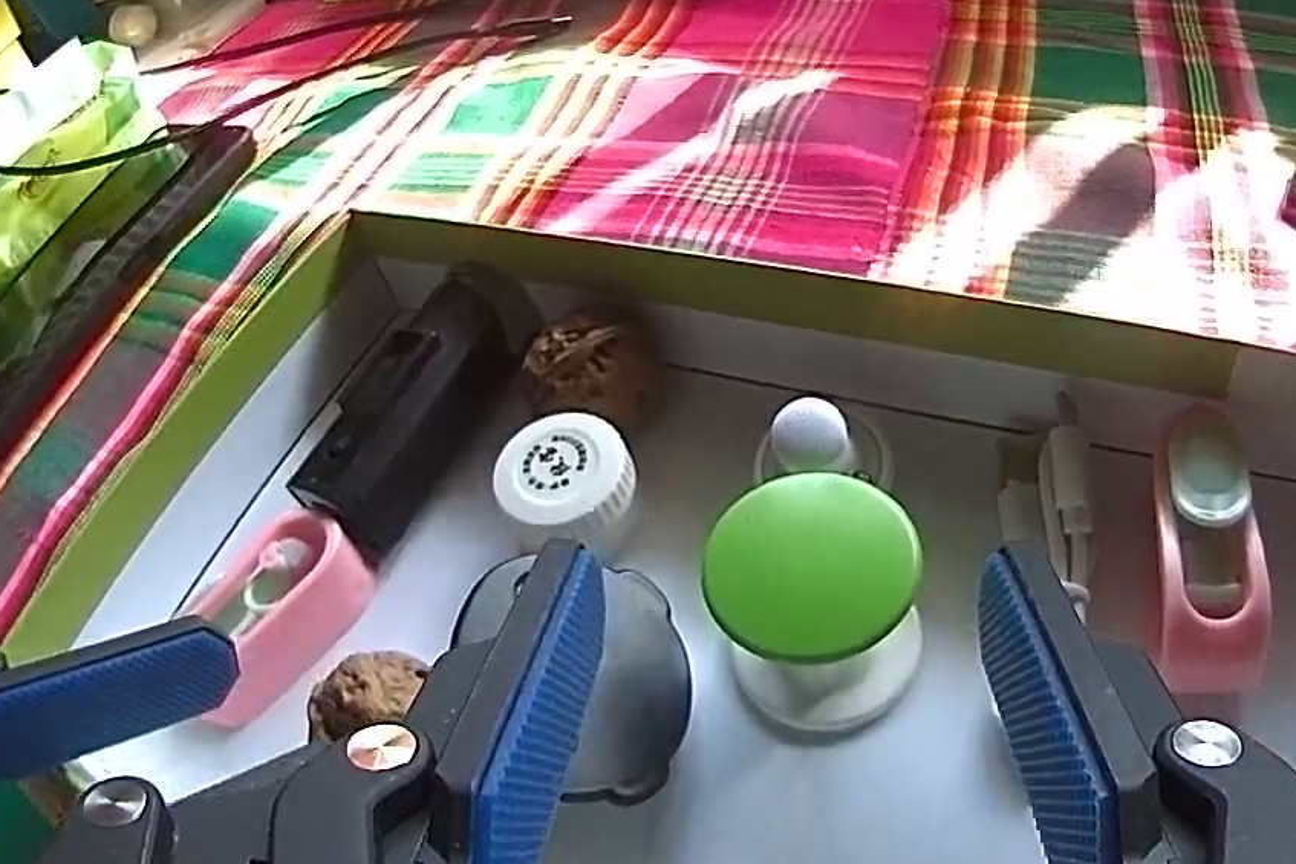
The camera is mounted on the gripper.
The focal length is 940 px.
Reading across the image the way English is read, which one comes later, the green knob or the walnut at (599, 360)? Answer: The green knob
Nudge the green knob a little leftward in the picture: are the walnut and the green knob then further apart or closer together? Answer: Closer together
